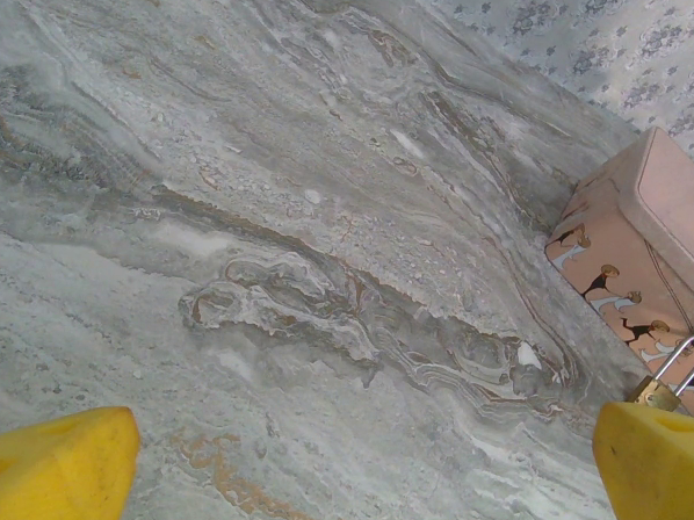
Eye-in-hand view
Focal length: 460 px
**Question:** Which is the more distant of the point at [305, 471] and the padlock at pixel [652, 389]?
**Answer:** the padlock at pixel [652, 389]

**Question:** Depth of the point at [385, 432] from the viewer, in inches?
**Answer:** 8.9 in

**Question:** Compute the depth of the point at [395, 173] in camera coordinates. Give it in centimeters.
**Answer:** 32.9 cm

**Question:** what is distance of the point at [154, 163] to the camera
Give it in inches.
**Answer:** 9.2 in

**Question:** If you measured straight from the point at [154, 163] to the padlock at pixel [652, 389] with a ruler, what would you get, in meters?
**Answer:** 0.366 m

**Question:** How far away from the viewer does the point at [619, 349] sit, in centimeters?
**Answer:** 36.7 cm

